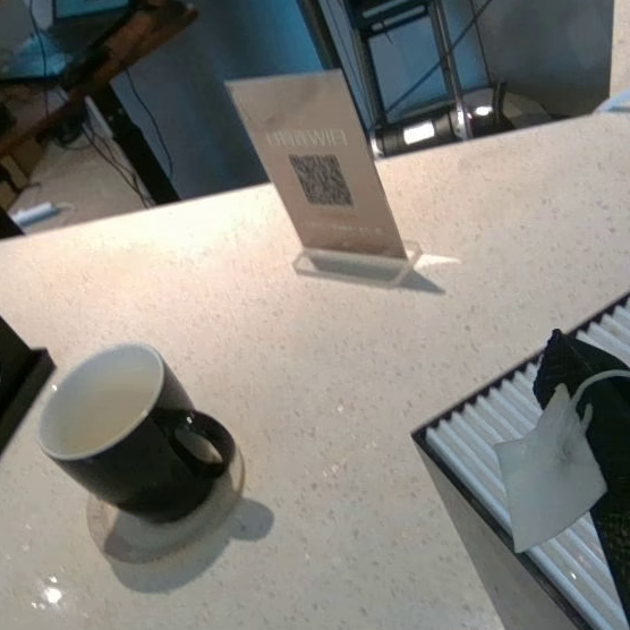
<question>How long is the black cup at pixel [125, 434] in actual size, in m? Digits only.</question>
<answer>0.119</answer>
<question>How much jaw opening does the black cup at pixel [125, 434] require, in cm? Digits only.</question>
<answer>8.3</answer>
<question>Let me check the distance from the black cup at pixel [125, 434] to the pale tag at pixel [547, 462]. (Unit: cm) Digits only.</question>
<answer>31.8</answer>
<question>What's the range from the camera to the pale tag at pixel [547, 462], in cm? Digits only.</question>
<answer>10.9</answer>
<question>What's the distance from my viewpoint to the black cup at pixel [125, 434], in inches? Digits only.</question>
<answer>16.2</answer>
